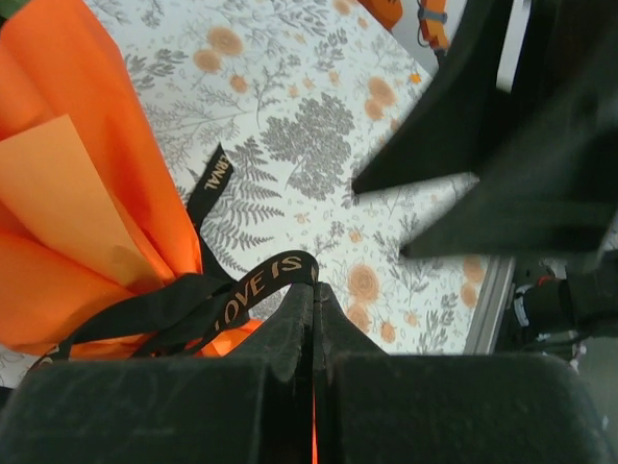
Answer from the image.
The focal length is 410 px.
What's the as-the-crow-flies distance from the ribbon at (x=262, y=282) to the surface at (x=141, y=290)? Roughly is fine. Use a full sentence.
The straight-line distance between the ribbon at (x=262, y=282) and the surface at (x=141, y=290) is 0.13 m.

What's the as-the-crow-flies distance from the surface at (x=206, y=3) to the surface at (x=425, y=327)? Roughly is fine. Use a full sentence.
The straight-line distance between the surface at (x=206, y=3) and the surface at (x=425, y=327) is 0.44 m.

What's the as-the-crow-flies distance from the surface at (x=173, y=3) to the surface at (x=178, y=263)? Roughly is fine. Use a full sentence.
The straight-line distance between the surface at (x=173, y=3) and the surface at (x=178, y=263) is 0.31 m.

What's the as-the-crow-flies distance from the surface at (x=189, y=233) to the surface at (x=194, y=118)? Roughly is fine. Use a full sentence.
The straight-line distance between the surface at (x=189, y=233) and the surface at (x=194, y=118) is 0.16 m.

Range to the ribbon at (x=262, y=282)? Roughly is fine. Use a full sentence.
The z-distance from the camera to the ribbon at (x=262, y=282) is 0.17 m.

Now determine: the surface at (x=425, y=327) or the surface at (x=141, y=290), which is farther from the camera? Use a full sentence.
Comparing the surface at (x=141, y=290) and the surface at (x=425, y=327), the more distant object is the surface at (x=425, y=327).

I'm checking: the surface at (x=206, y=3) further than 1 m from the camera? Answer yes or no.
No.

